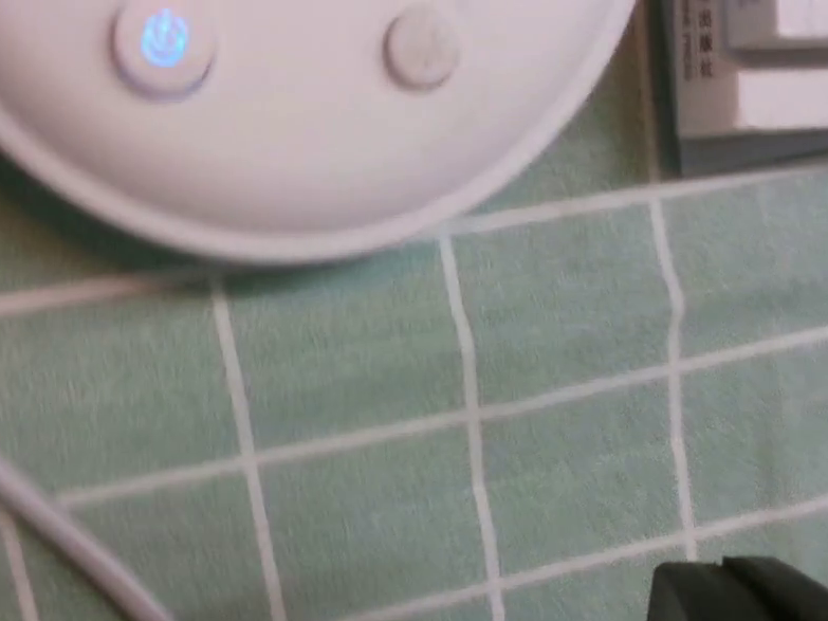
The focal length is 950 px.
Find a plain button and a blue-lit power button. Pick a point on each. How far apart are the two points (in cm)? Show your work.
Plain button: pixel (421, 49), depth ≈ 16.4 cm
Blue-lit power button: pixel (165, 41), depth ≈ 15.5 cm
Gap in the image plane ≈ 4.2 cm
Depth gap = 16.4 - 15.5 = 0.9 cm
Straight-line distance = √(gap in the image plane² + depth gap²) = √(4.2² + 0.9²) = 4.3 cm
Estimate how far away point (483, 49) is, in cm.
16.8
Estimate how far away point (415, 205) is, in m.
0.170
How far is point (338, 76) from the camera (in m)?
0.163
